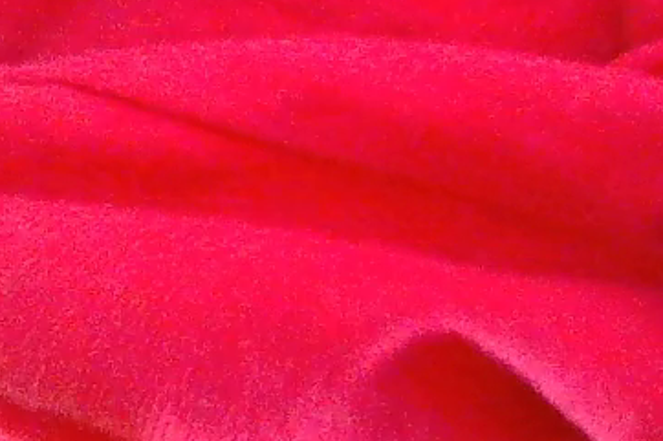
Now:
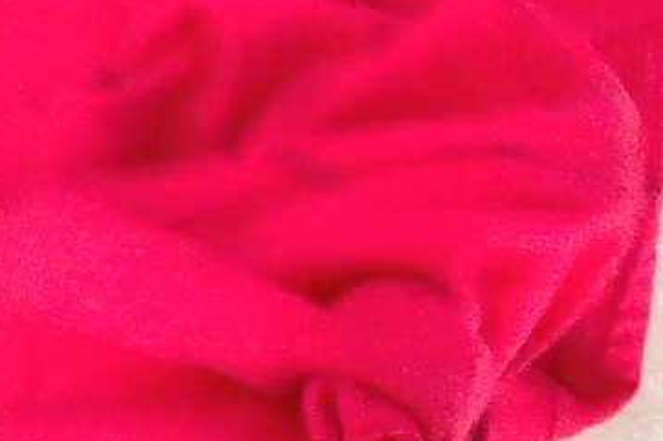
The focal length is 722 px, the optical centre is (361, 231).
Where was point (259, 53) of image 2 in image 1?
out of view
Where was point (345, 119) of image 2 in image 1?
out of view
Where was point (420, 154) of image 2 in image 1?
out of view
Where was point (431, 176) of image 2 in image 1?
out of view
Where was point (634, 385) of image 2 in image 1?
out of view
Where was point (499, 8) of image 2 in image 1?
out of view
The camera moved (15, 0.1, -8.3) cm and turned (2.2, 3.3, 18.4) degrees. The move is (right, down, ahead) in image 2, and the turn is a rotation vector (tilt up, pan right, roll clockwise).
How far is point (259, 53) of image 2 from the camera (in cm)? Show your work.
Match in image 1: out of view, so can't triangulate
Depth by eye ≈ 18.6 cm
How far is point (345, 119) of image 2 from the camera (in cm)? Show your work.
Match in image 1: out of view, so can't triangulate
Depth by eye ≈ 18.2 cm
